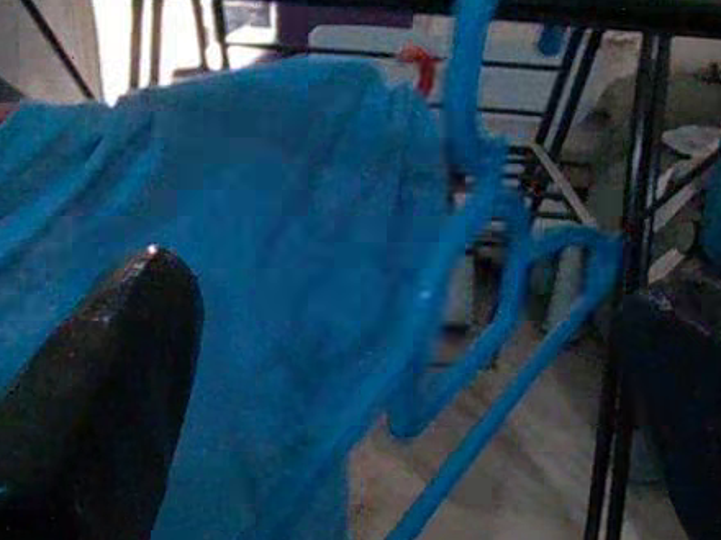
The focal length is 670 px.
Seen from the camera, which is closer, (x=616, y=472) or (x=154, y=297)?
(x=154, y=297)

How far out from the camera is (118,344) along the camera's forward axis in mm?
72

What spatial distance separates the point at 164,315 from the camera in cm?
8.5

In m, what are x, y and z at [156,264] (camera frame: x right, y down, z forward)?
(-0.028, -0.001, 0.090)

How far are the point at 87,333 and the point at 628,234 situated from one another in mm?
805

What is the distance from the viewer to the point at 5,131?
18.0cm

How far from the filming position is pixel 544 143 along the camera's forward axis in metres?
1.055

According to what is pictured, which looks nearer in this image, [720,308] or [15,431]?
[15,431]

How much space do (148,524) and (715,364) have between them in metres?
0.072

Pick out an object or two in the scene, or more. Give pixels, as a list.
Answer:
- blue hanger (492,215)

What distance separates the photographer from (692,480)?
3.32 inches

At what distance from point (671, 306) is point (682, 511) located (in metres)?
0.028

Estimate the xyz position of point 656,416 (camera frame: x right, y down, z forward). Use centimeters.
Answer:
(4.2, 2.1, 9.3)

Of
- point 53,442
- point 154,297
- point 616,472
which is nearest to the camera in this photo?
point 53,442

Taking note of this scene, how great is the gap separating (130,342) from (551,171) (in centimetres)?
98.3

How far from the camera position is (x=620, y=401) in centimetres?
78.1

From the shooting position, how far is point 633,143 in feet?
2.590

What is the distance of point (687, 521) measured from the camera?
0.086m
